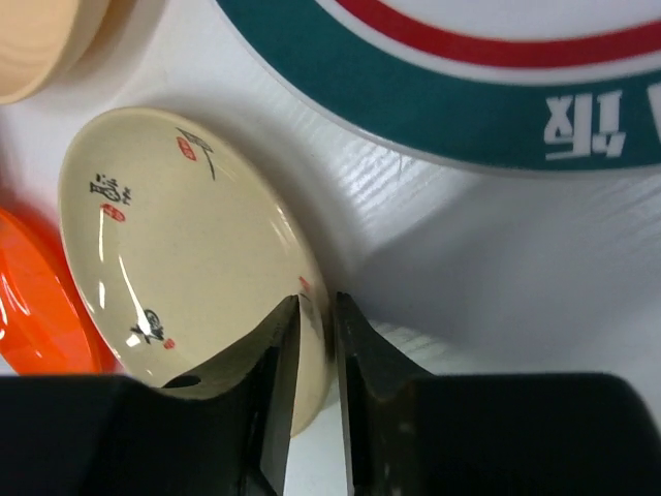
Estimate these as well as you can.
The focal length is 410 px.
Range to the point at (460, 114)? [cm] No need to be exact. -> 10 cm
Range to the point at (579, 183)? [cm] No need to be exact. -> 10 cm
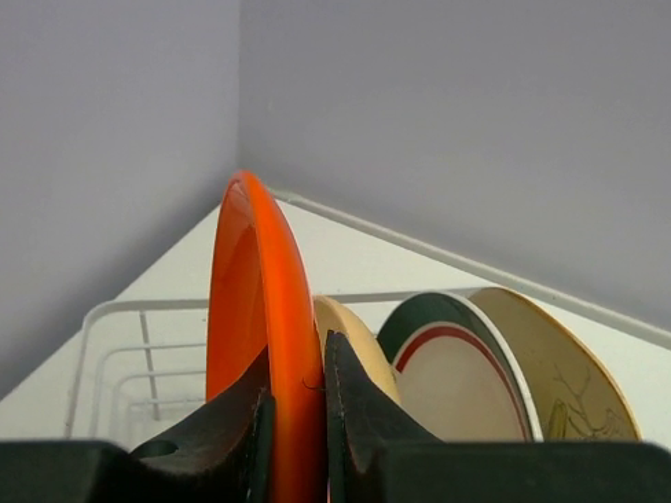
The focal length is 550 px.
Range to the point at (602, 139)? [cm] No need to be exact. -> 50 cm
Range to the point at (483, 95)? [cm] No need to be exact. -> 52 cm
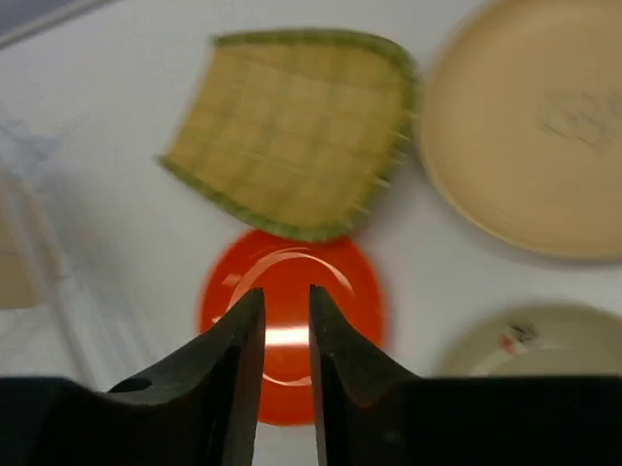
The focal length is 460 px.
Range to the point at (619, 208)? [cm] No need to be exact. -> 28 cm
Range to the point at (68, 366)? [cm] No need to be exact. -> 42 cm
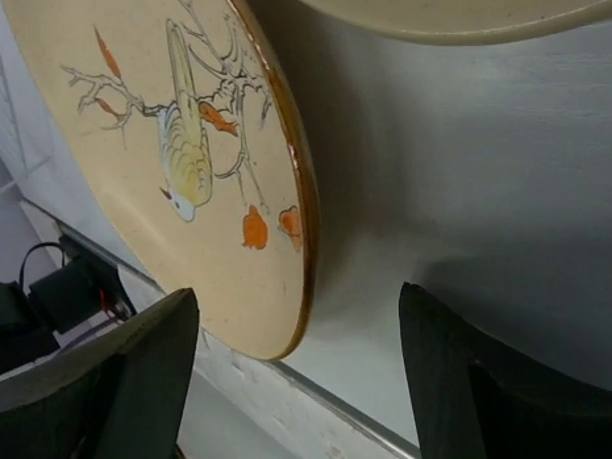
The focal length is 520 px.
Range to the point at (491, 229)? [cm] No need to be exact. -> 12 cm
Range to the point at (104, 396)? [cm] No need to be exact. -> 8 cm
